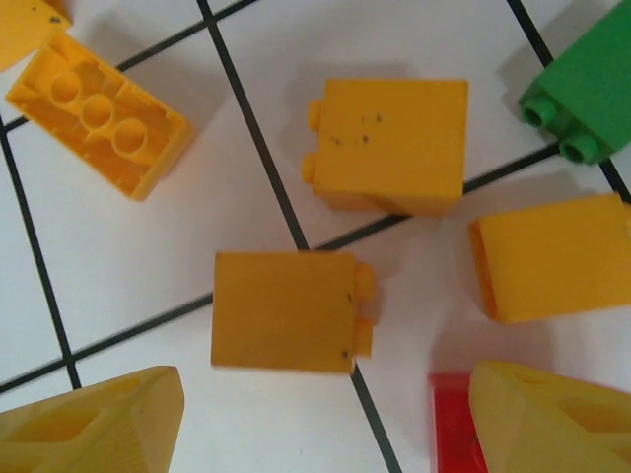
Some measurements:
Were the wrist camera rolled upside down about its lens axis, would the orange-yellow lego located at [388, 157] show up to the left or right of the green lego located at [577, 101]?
right
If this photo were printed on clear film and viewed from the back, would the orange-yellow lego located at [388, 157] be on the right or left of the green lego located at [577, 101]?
right
